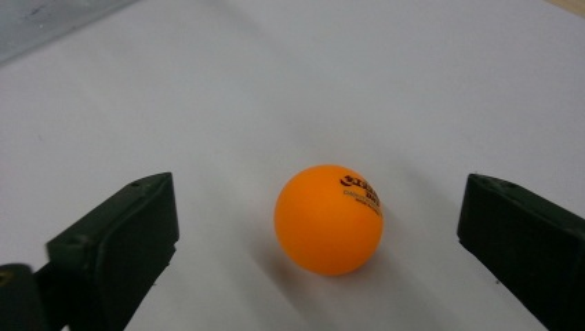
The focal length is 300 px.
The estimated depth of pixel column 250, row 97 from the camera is 16.4 cm.
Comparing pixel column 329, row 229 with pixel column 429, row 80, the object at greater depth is pixel column 429, row 80.
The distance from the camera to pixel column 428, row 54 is 18.0 cm.
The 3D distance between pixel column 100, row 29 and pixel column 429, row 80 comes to 20.6 cm.
